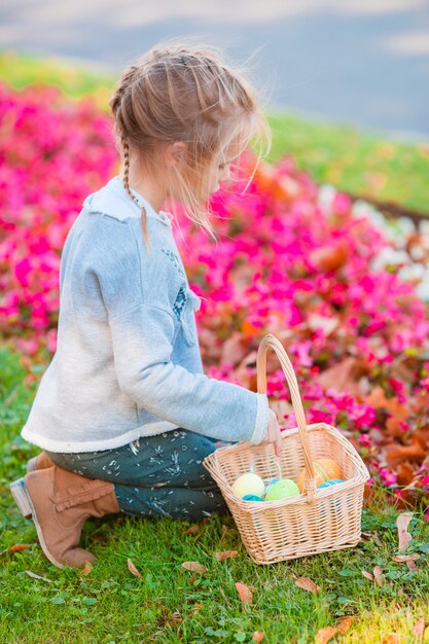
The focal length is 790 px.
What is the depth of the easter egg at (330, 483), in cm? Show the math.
Endpoints: (318, 486), (342, 479)
Actual size ≈ 7.8 cm
Size in pixels = √((342 − 318)² + (486 − 479)²) = 25 px
Depth = focal length × actual size / size in pixels = 790 × 7.8 / 25 = 246.5 cm
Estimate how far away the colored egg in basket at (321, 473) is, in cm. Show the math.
Endpoints: (297, 484), (341, 469)
Actual size ≈ 15.0 cm
Size in pixels = √((341 − 297)² + (484 − 469)²) = 46 px
Depth = focal length × actual size / size in pixels = 790 × 15.0 / 46 = 257.6 cm
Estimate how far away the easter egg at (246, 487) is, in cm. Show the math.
Endpoints: (232, 486), (265, 486)
Actual size ≈ 10.5 cm
Size in pixels = 265 − 232 = 33 px
Depth = focal length × actual size / size in pixels = 790 × 10.5 / 33 = 251.4 cm
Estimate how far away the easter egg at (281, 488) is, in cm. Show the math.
Endpoints: (264, 497), (299, 490)
Actual size ≈ 11.0 cm
Size in pixels = √((299 − 264)² + (497 − 490)²) = 36 px
Depth = focal length × actual size / size in pixels = 790 × 11.0 / 36 = 241.4 cm
